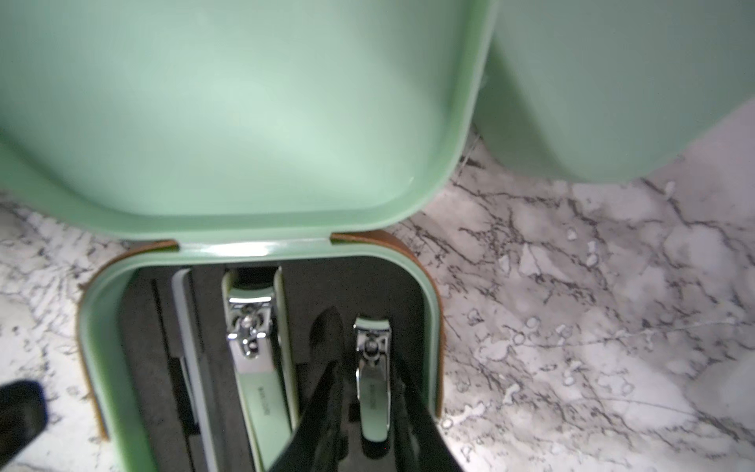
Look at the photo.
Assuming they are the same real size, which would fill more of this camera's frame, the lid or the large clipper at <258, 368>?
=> the lid
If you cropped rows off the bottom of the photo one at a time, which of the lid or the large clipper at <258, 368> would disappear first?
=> the large clipper
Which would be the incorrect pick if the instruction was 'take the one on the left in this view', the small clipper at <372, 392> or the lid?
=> the small clipper
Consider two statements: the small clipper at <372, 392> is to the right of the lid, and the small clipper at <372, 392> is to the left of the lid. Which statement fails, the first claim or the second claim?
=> the second claim
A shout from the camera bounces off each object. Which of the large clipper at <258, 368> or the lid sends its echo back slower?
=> the large clipper
